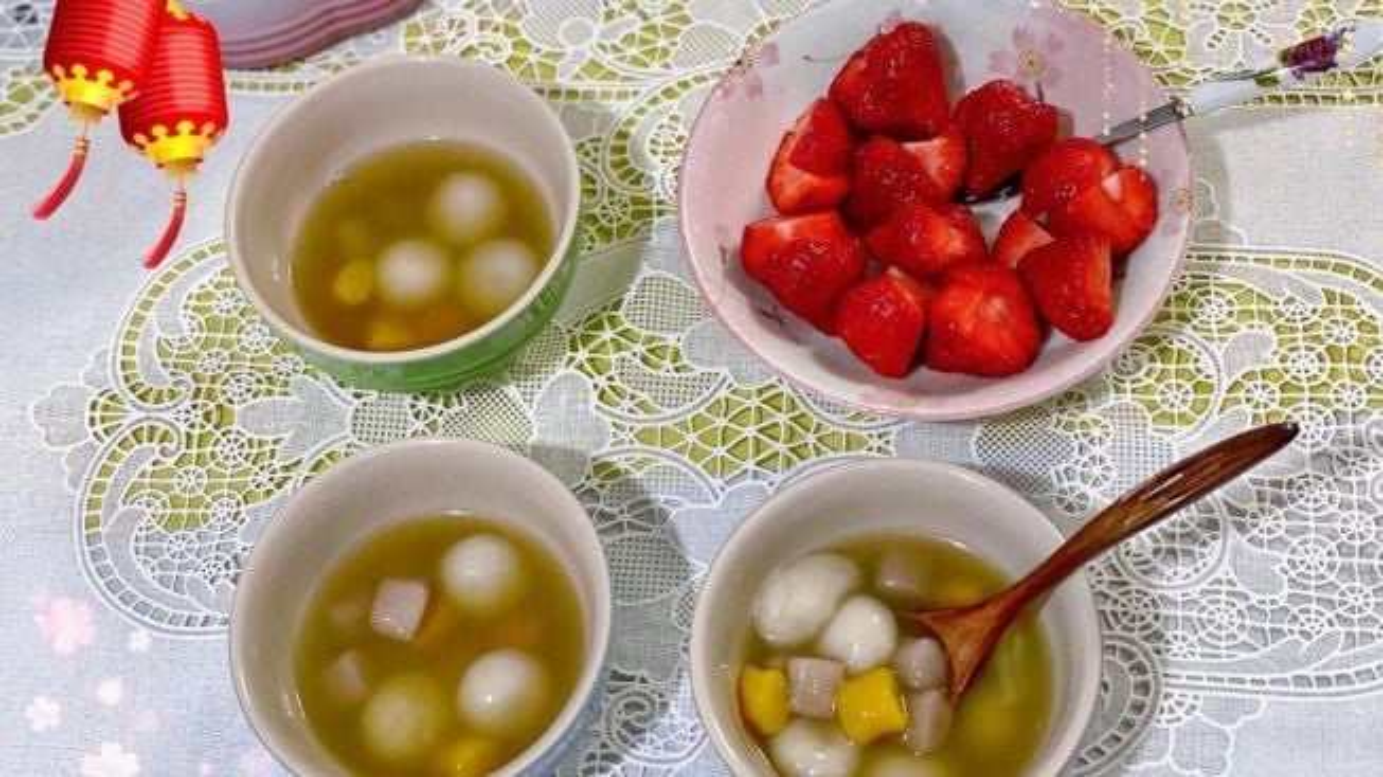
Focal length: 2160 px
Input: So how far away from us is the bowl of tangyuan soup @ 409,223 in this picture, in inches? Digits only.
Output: 27.7
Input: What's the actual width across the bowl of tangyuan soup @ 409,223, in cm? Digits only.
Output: 11.4
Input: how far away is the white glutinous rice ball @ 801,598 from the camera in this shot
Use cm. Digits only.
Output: 61.7
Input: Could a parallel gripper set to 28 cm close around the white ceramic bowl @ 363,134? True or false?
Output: true
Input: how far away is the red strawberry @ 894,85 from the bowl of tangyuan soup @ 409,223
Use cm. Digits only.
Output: 16.3
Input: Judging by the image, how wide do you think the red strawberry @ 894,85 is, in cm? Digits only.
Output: 3.6
